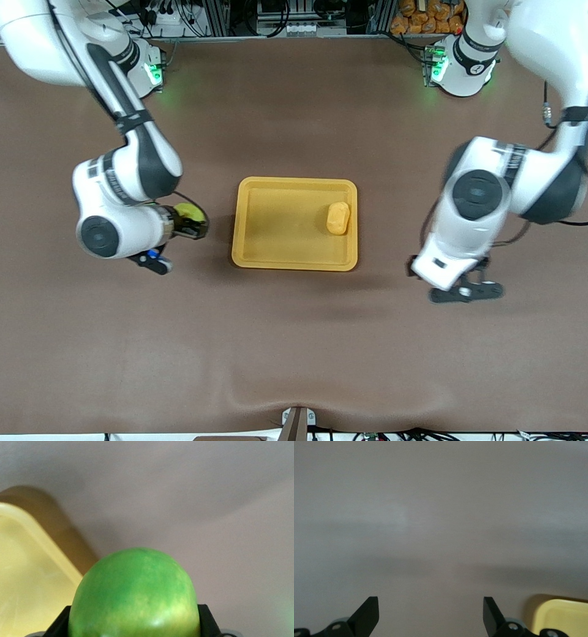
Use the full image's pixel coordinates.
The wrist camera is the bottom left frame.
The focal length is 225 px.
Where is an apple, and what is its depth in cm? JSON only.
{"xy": [133, 608], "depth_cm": 11.4}
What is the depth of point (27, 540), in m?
0.278
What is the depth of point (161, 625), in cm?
11.4
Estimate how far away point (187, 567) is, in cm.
32.9
